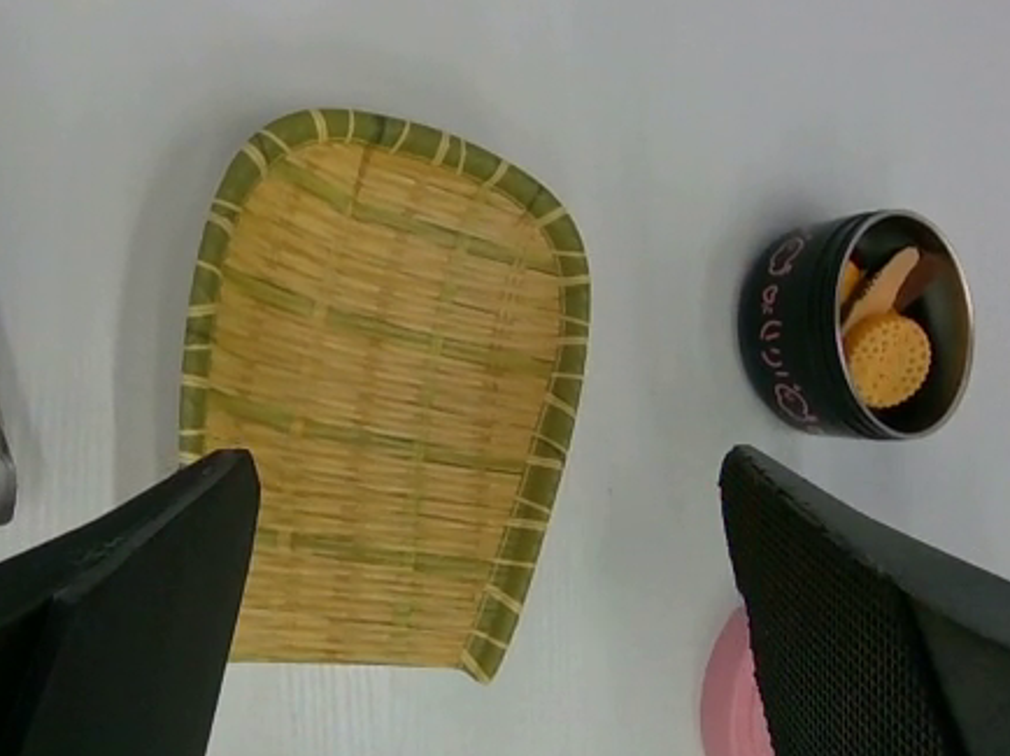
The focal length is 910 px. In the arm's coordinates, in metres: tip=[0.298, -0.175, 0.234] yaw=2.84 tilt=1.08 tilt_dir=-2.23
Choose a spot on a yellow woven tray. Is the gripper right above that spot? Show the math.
Yellow woven tray: pixel (387, 329)
Going straight down, the gripper lands at: (167, 458)
Offset right in the image ≈ 0.084 m
Offset up in the image ≈ 0.052 m
Image right, in the arm's axes = (cos(yaw), sin(yaw)) = (cos(2.84), sin(2.84)) = (-0.955, 0.297)
Image up, in the arm's axes = (-sin(yaw), cos(yaw)) = (-0.297, -0.955)
Move = offset right * image right + offset up * image up = 0.084 * (-0.955, 0.297) + 0.052 * (-0.297, -0.955) = (-0.096, -0.025) m
Goal = tip + move = (0.298, -0.175) + (-0.096, -0.025) = (0.202, -0.200) m
Distance to move = sqrt((-0.096)^2 + (-0.025)^2) = 0.099 m
Lined up (within 0.02 m)? 0.099 >= 0.02, so no
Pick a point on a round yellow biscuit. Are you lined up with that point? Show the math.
Round yellow biscuit: pixel (890, 357)
Going straight down, the gripper lands at: (167, 458)
Offset right in the image ≈ 0.332 m
Offset up in the image ≈ 0.048 m
Image right, in the arm's axes = (cos(yaw), sin(yaw)) = (cos(2.84), sin(2.84)) = (-0.955, 0.297)
Image up, in the arm's axes = (-sin(yaw), cos(yaw)) = (-0.297, -0.955)
Move = offset right * image right + offset up * image up = 0.332 * (-0.955, 0.297) + 0.048 * (-0.297, -0.955) = (-0.331, 0.053) m
Goal = tip + move = (0.298, -0.175) + (-0.331, 0.053) = (-0.033, -0.122) m
Distance to move = sqrt((-0.331)^2 + 0.053^2) = 0.335 m
Lined up (within 0.02 m)? 0.335 >= 0.02, so no
